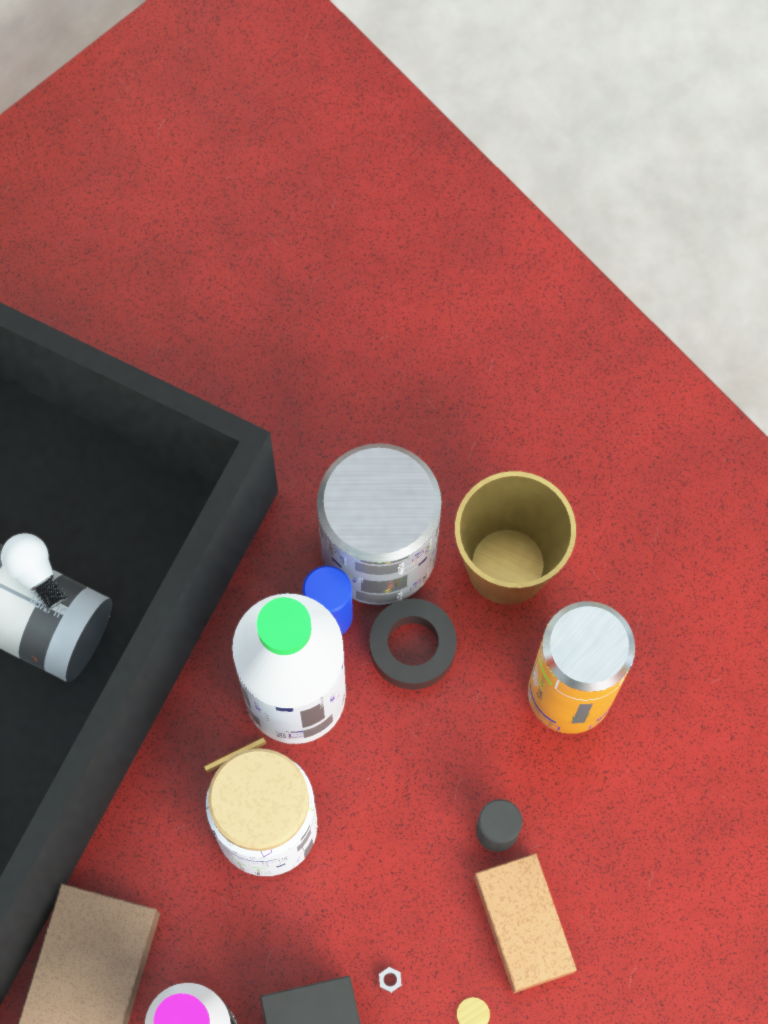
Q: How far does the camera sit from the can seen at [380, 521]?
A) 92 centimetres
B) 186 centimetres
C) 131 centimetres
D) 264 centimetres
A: C) 131 centimetres
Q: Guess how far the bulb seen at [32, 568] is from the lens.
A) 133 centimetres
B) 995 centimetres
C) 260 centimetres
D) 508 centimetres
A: A) 133 centimetres
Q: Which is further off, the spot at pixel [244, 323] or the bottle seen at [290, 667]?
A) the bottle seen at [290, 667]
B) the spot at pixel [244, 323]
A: B) the spot at pixel [244, 323]
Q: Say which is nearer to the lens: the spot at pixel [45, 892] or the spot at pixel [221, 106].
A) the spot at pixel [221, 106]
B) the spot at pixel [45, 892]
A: B) the spot at pixel [45, 892]
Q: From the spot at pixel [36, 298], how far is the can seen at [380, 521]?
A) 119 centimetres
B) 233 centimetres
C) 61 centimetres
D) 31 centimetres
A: D) 31 centimetres
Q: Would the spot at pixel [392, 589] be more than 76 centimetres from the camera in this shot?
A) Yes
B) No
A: A) Yes
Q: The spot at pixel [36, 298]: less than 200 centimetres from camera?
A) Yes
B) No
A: A) Yes
